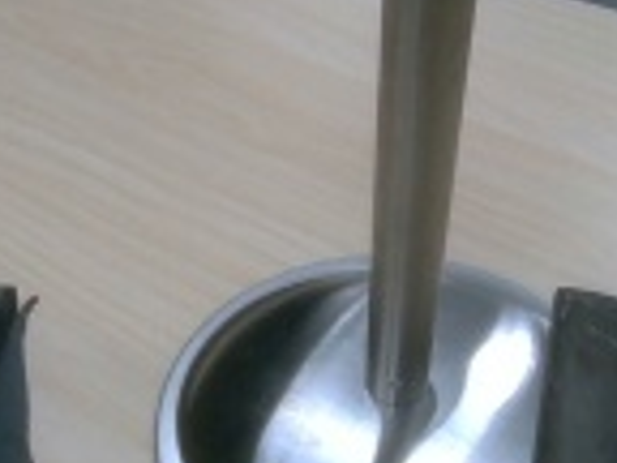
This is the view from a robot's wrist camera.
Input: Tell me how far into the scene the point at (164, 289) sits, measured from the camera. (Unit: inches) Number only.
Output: 13.1
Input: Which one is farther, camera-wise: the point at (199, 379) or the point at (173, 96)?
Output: point at (173, 96)
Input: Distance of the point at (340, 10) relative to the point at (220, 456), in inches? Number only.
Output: 10.4
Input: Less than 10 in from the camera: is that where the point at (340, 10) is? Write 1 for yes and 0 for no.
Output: 0
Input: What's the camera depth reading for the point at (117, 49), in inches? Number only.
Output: 17.7
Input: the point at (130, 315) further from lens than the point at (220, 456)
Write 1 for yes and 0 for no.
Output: 1
